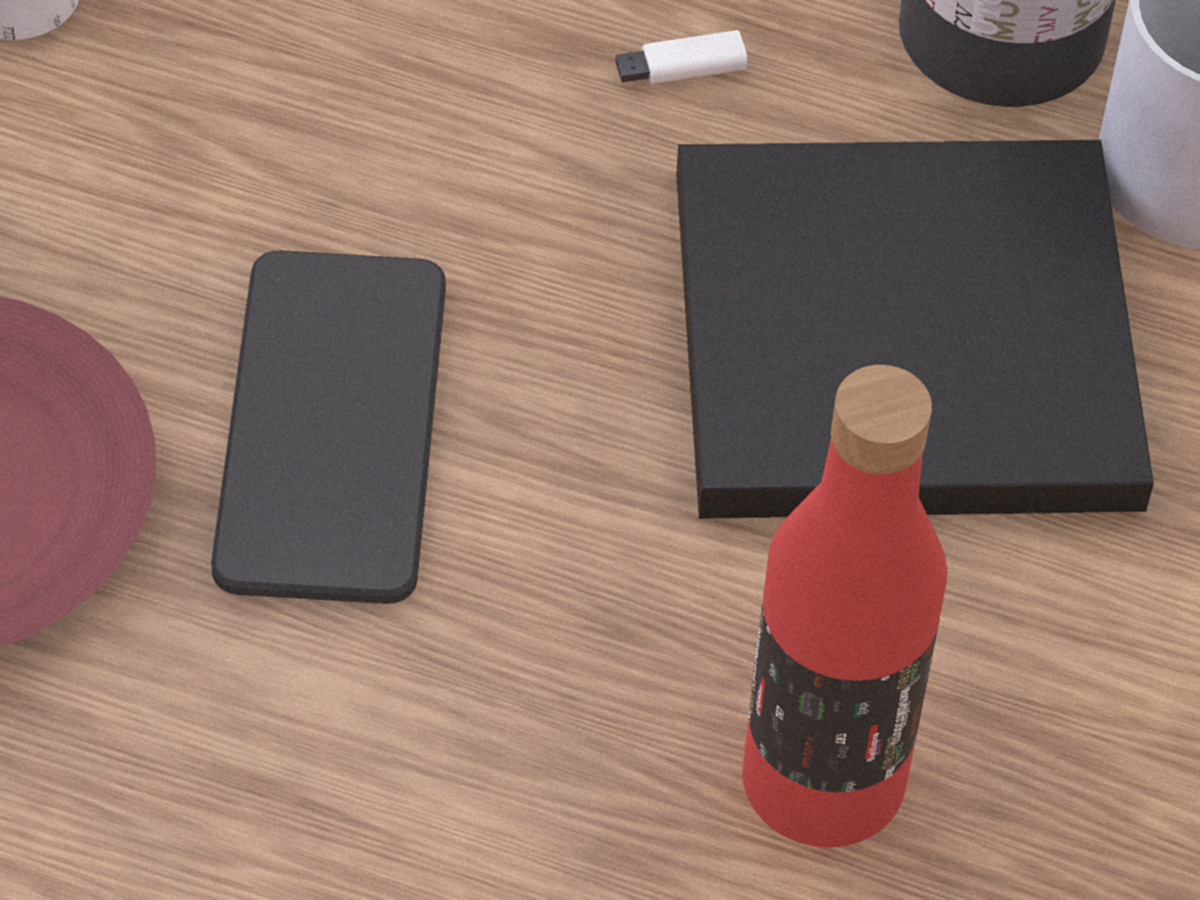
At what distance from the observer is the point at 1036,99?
150.5 cm

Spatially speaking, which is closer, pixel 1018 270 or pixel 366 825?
pixel 366 825

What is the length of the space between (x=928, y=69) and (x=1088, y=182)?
94 millimetres

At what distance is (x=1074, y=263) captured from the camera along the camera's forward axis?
1.434 metres

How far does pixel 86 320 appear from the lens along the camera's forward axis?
1430 mm

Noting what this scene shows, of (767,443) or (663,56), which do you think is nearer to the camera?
(767,443)

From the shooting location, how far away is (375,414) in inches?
55.02

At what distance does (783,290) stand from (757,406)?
0.057 m

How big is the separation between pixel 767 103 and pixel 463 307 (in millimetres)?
164

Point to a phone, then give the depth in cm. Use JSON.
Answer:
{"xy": [330, 428], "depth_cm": 139.3}

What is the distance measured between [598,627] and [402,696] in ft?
0.258

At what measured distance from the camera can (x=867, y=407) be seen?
1.131 m

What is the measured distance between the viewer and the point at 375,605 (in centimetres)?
135.7

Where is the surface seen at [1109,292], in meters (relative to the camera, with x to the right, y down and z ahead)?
(0.200, -0.062, 1.427)

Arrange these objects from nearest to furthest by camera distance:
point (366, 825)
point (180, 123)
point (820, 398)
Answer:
point (366, 825) < point (820, 398) < point (180, 123)

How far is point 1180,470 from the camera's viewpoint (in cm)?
140.4

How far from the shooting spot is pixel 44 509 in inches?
54.05

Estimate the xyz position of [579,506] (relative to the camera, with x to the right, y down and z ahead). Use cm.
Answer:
(-0.8, 2.2, 138.6)

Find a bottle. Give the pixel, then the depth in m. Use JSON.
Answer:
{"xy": [848, 626], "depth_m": 1.187}
